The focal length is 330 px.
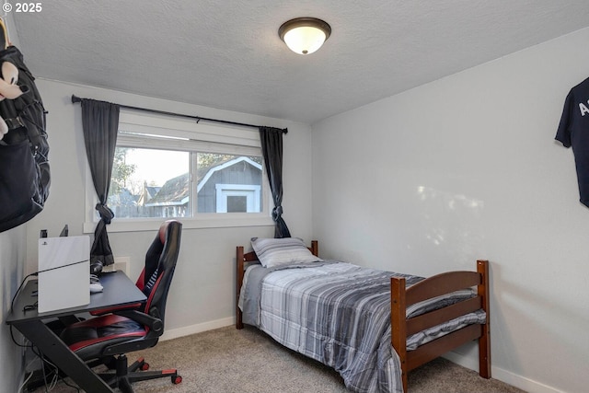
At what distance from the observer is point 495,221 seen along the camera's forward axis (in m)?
2.45

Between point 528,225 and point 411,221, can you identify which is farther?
point 411,221

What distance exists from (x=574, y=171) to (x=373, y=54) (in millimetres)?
1501

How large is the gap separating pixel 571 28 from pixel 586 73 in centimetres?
29

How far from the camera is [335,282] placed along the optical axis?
2.68 meters

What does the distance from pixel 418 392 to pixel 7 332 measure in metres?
2.49

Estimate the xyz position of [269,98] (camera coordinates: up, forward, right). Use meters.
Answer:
(0.98, 3.28, -0.25)

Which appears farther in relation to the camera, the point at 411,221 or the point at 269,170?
the point at 269,170

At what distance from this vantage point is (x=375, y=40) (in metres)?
2.18

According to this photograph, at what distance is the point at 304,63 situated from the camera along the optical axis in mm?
2516

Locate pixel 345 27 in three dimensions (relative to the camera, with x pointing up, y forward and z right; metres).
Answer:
(1.03, 2.02, 0.31)

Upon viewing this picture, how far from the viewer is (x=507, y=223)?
7.82 feet

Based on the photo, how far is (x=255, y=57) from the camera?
7.93 ft

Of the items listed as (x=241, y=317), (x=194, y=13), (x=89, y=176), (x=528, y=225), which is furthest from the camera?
(x=241, y=317)

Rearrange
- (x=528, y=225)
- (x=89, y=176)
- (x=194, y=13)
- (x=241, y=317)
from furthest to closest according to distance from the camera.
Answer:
1. (x=241, y=317)
2. (x=89, y=176)
3. (x=528, y=225)
4. (x=194, y=13)

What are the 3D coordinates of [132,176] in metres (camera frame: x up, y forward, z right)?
(0.20, 3.20, -1.57)

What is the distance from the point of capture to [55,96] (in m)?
2.78

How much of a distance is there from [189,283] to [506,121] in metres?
3.11

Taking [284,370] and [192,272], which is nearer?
[284,370]

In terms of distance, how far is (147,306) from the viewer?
2.01 meters

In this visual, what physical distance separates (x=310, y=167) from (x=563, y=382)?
3.08 metres

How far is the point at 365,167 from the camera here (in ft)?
11.5

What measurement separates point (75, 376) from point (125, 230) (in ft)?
5.13
